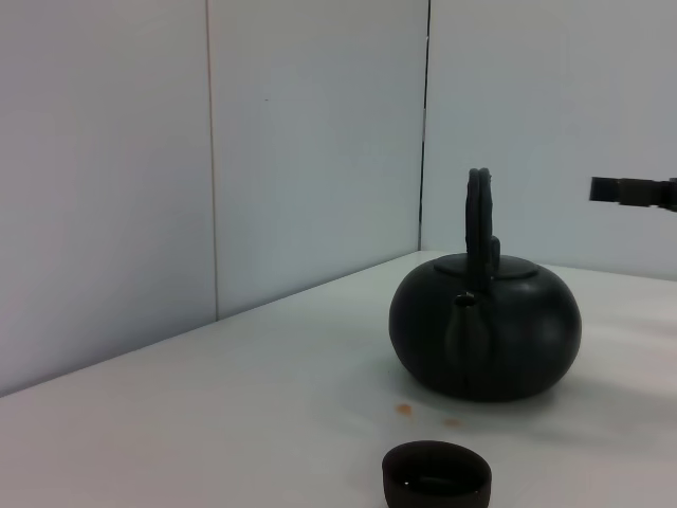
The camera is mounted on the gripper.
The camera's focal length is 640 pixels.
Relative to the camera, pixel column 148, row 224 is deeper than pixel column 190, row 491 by 215 mm.
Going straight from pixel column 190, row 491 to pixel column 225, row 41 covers 411 mm.
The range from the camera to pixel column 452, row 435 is 400 mm.
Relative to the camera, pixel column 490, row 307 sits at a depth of 412 mm.
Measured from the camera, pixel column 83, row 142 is 498 mm away.
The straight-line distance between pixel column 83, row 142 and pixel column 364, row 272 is 416 mm.
